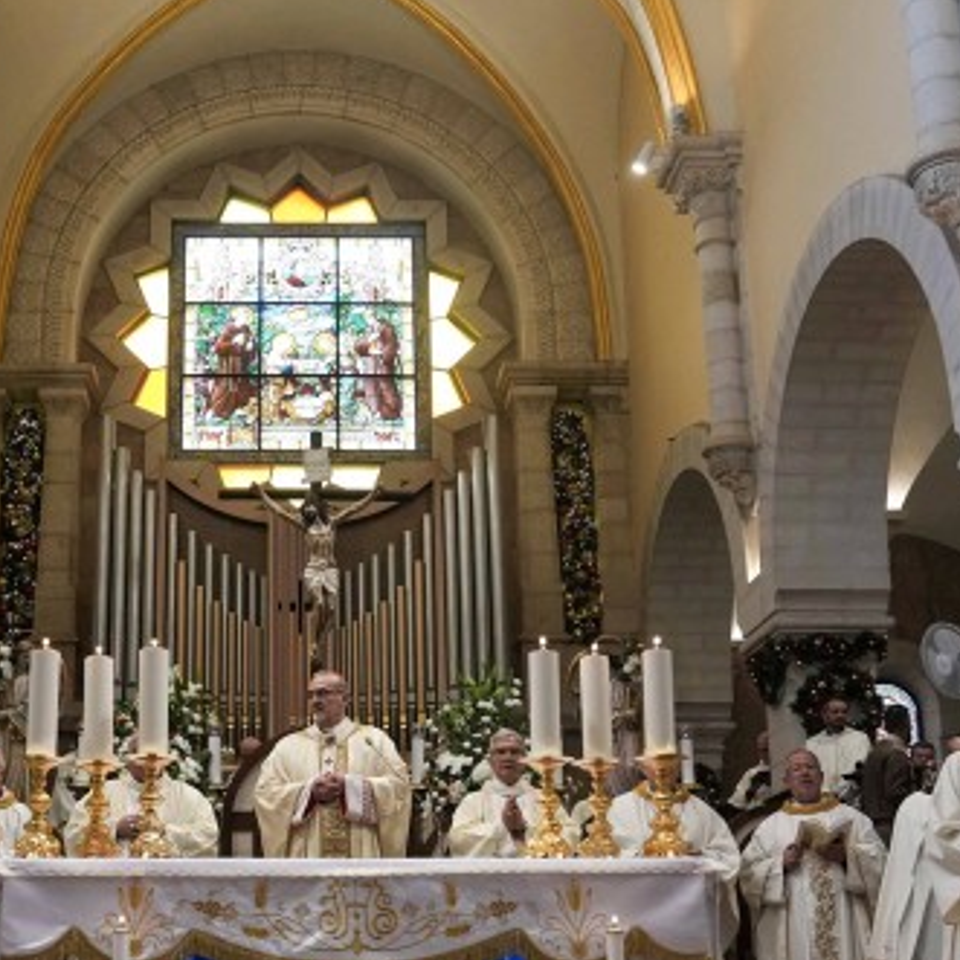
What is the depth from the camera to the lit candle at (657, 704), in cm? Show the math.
Opposite edges: (656, 637), (660, 756)
True span across the line of sight ≈ 33.5 cm
Span in the image = √((660 − 656)² + (756 − 637)²) = 119 px
Focal length ≈ 1810 px
Distance from the camera = focal length × true span ÷ span in the image = 1810 × 33.5 ÷ 119 = 509.5 cm
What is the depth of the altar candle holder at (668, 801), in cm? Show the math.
Opposite edges: (658, 750), (667, 857)
True span across the line of sight ≈ 30.2 cm
Span in the image = √((667 − 658)² + (857 − 750)²) = 107 px
Distance from the camera = focal length × true span ÷ span in the image = 1810 × 30.2 ÷ 107 = 510.9 cm
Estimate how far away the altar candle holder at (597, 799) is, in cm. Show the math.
Opposite edges: (598, 756), (598, 857)
True span across the line of sight ≈ 29.8 cm
Span in the image = 857 − 756 = 101 px
Distance from the camera = focal length × true span ÷ span in the image = 1810 × 29.8 ÷ 101 = 534.0 cm
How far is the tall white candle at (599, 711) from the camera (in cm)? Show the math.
Opposite edges: (594, 648), (598, 761)
True span across the line of sight ≈ 32.1 cm
Span in the image = √((598 − 594)² + (761 − 648)²) = 113 px
Distance from the camera = focal length × true span ÷ span in the image = 1810 × 32.1 ÷ 113 = 514.2 cm
